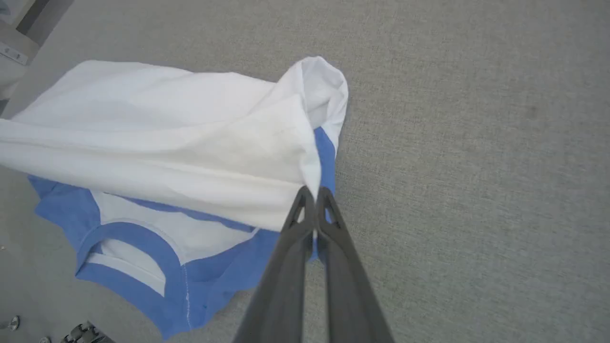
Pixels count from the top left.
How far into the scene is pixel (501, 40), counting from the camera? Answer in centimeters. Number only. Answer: 18.3
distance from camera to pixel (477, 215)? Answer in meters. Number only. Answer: 0.149
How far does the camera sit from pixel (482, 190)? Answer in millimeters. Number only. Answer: 152
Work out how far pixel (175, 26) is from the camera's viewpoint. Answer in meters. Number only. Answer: 0.280
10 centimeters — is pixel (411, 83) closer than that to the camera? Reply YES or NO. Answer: NO
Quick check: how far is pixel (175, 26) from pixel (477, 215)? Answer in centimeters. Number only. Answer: 36.3
